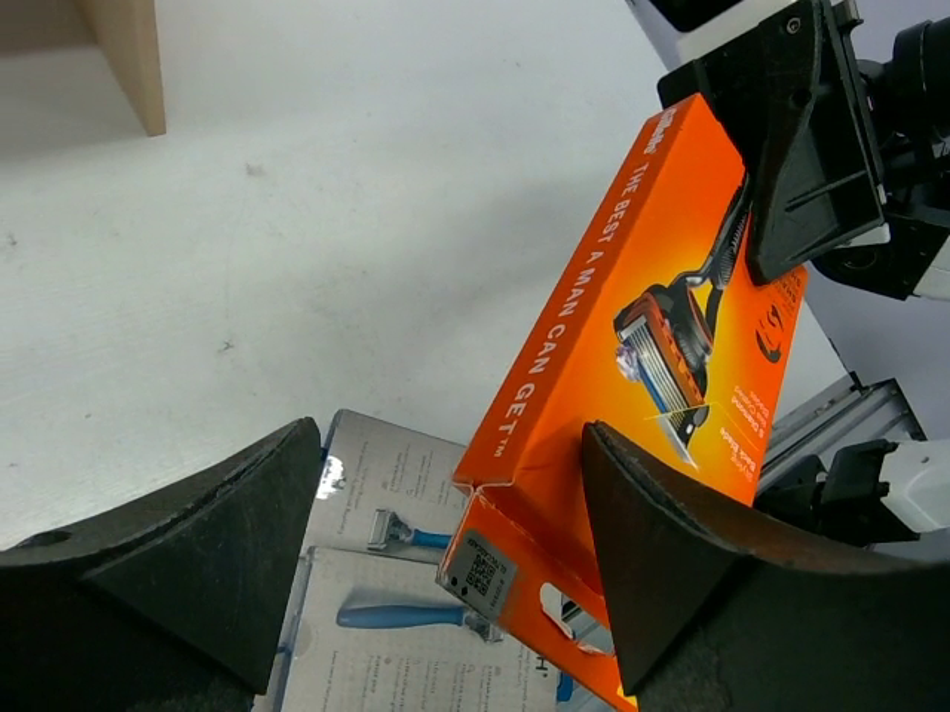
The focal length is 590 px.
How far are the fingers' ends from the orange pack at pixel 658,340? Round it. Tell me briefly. approx 3 in
